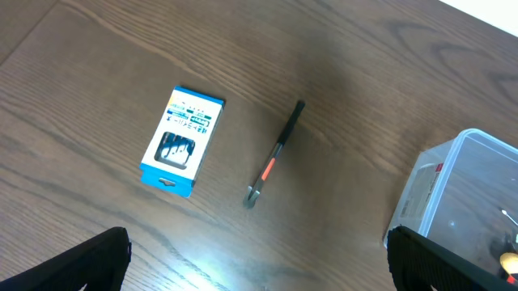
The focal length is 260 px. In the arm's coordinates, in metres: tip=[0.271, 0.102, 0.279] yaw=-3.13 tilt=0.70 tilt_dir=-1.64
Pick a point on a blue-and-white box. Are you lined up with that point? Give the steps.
Blue-and-white box: at (175, 153)
Spot straight below the gripper: (244, 218)
Error right in the picture ≈ -0.102 m
Error up in the picture ≈ 0.089 m
Picture right, in the arm's axes = (cos(yaw), sin(yaw)) = (cos(-3.13), sin(-3.13)) = (-1.000, -0.012)
Picture up, in the arm's axes = (-sin(yaw), cos(yaw)) = (0.012, -1.000)
Move = error right · picture right + error up · picture up = -0.102 · (-1.000, -0.012) + 0.089 · (0.012, -1.000) = (0.103, -0.088) m
New position = tip + move = (0.271, 0.102) + (0.103, -0.088) = (0.374, 0.014) m
Distance to move = √(0.103² + (-0.088)²) = 0.135 m
Lined up (within 0.02 m)? 0.135 ≥ 0.02, so no
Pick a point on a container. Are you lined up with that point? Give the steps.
Container: at (461, 188)
Spot straight below the gripper: (244, 218)
Error right in the picture ≈ 0.337 m
Error up in the picture ≈ 0.045 m
Picture right, in the arm's axes = (cos(yaw), sin(yaw)) = (cos(-3.13), sin(-3.13)) = (-1.000, -0.012)
Picture up, in the arm's axes = (-sin(yaw), cos(yaw)) = (0.012, -1.000)
Move = error right · picture right + error up · picture up = 0.337 · (-1.000, -0.012) + 0.045 · (0.012, -1.000) = (-0.336, -0.049) m
New position = tip + move = (0.271, 0.102) + (-0.336, -0.049) = (-0.065, 0.053) m
Distance to move = √((-0.336)² + (-0.049)²) = 0.340 m
Lined up (within 0.02 m)? 0.340 ≥ 0.02, so no
